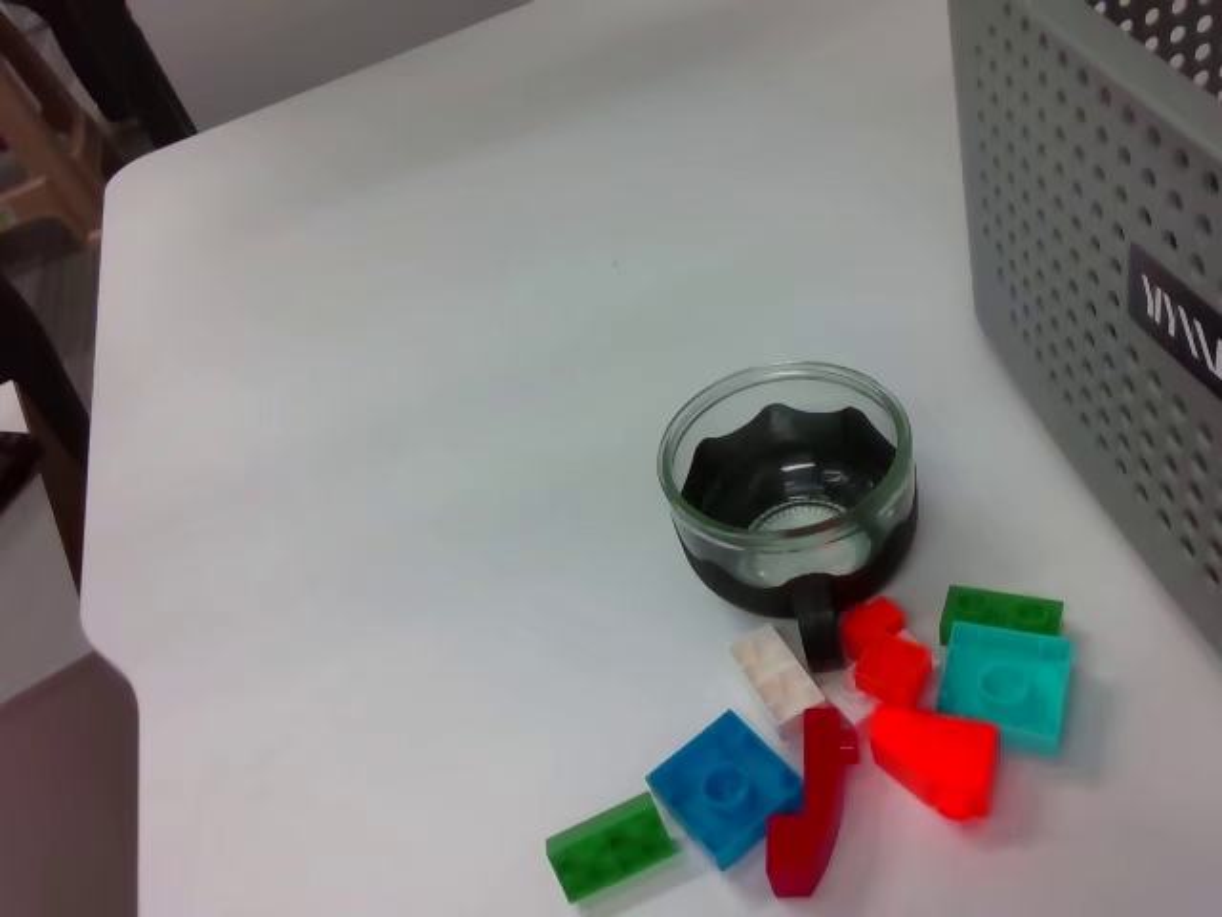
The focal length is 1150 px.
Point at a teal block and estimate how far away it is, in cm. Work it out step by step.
Location: (1005, 682)
Opposite edges: (998, 727), (1015, 629)
Size in the image = sqrt((1015 - 998)^2 + (727 - 629)^2) = 99 px
Real size: about 2.9 cm
Distance = focal length * real size / size in the image = 1150 * 2.9 / 99 = 33.7 cm
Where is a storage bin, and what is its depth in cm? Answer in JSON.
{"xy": [1091, 230], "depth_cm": 28.9}
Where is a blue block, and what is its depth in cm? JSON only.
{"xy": [726, 786], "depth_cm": 31.9}
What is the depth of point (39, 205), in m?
2.761
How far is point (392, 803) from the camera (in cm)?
35.7
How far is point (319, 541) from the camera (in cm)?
44.9
